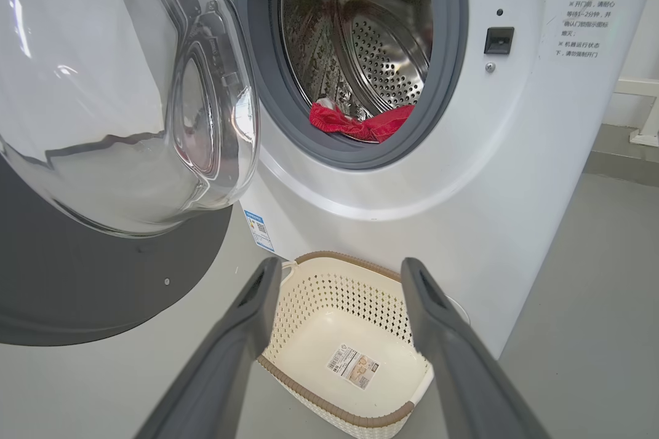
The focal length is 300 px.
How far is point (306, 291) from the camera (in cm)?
61.3
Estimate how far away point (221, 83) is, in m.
0.333
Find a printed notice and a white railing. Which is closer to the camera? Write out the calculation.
Printed notice: at (352, 366), depth ≈ 55.3 cm
White railing: at (631, 84), depth ≈ 86.9 cm
Compare the depths: 55.3 < 86.9
Closer: printed notice
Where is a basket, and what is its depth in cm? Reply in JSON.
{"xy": [341, 318], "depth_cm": 63.6}
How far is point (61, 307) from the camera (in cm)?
24.1
